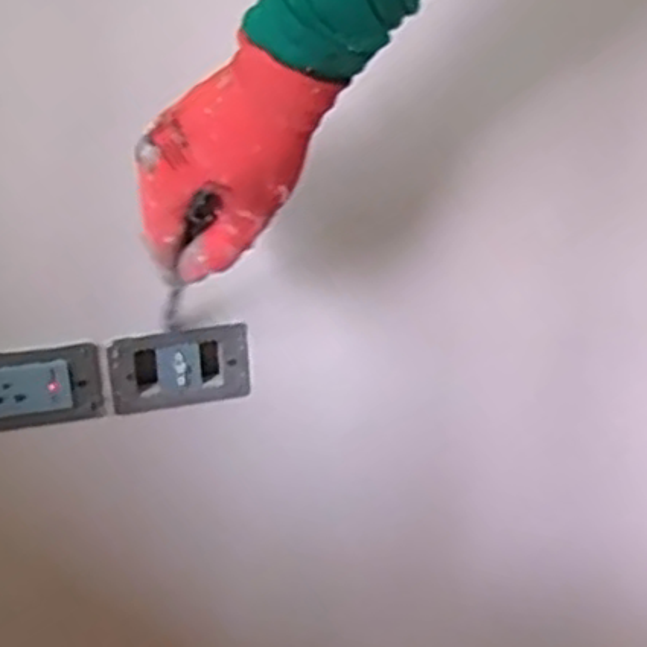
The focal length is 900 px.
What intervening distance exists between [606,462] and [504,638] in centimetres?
25.2

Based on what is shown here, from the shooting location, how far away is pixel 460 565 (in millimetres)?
1033

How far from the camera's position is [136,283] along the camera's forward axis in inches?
28.80

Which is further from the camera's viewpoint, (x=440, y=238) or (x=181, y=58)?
(x=440, y=238)

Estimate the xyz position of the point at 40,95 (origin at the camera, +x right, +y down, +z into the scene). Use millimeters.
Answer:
(-205, -165, 661)

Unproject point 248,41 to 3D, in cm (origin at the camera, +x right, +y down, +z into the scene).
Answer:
(-3.9, -14.8, 48.1)

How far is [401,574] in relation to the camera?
1011mm

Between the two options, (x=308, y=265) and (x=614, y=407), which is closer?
(x=308, y=265)

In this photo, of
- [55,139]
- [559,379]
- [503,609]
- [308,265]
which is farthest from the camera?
[503,609]

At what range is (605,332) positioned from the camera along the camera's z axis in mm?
940

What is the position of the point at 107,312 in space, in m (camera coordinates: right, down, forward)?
(-0.174, -0.008, 0.726)

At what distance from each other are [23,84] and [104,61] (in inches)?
2.48

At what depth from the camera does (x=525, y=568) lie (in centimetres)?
106.0

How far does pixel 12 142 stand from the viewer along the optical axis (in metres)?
0.662

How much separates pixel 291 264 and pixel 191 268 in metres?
0.226

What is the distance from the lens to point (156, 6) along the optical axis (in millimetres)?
686

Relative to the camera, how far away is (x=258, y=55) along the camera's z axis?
479 millimetres

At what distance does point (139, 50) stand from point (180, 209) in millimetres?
243

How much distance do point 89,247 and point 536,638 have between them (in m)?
0.736

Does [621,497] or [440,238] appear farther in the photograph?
[621,497]

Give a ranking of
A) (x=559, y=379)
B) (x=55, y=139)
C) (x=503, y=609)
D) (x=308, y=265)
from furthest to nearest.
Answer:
(x=503, y=609), (x=559, y=379), (x=308, y=265), (x=55, y=139)

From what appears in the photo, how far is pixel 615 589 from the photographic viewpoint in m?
1.103

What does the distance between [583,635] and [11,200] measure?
85.5cm
